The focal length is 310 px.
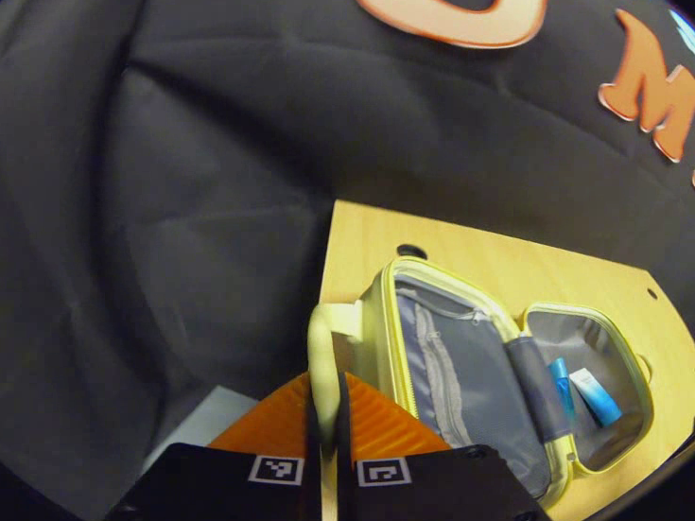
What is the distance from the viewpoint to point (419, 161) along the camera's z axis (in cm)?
51.9

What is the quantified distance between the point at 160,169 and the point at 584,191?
87.9 centimetres

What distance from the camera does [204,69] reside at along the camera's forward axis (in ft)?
1.142

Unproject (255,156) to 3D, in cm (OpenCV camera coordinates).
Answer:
(-16.7, -21.6, 50.6)

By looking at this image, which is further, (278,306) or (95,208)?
(278,306)

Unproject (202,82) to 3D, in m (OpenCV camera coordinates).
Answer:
(-0.230, -0.323, 0.366)

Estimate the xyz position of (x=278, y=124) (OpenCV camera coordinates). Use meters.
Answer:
(-0.115, -0.262, 0.456)

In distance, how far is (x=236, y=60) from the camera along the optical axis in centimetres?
35.0

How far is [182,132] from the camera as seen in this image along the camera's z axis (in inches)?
16.42

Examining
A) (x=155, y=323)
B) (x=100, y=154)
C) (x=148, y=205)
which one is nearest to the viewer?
(x=100, y=154)

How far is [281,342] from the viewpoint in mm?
799

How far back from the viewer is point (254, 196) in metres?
0.554

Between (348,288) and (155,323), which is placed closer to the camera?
(348,288)

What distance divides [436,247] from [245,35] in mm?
562

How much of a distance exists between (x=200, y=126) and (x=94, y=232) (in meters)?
0.278

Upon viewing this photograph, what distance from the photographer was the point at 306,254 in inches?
26.67

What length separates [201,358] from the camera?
72.3 centimetres

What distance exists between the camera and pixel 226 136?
18.10 inches

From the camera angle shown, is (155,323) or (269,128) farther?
(155,323)

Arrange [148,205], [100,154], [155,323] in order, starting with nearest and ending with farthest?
[100,154] → [148,205] → [155,323]

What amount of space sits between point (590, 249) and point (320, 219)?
2.562 ft

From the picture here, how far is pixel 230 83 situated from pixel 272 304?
555mm

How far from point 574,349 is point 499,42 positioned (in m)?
0.576
